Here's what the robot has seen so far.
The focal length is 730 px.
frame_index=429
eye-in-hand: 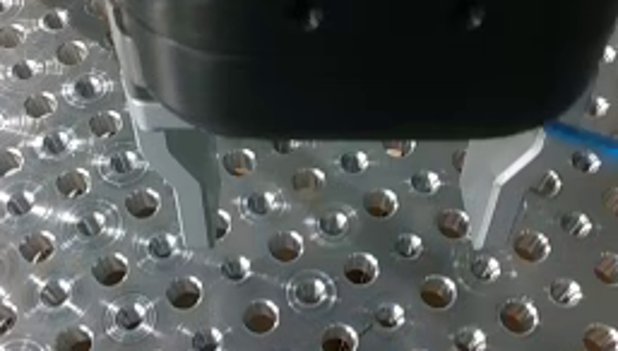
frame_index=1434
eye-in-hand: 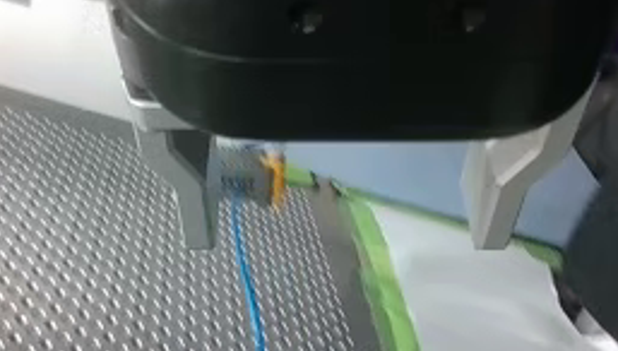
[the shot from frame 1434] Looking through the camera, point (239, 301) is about 61.6 cm away.
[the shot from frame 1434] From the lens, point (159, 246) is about 64.8 cm away.
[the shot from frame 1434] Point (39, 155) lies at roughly 71.9 cm from the camera.
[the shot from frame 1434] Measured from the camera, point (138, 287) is 58.1 cm away.
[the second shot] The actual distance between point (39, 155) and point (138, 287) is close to 21.8 cm.
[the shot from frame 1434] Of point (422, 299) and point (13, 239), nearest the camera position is point (13, 239).
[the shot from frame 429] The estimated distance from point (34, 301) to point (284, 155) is 7.5 cm.
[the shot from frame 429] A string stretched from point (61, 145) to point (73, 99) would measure 1.5 cm.
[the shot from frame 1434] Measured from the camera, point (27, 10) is 121.1 cm away.
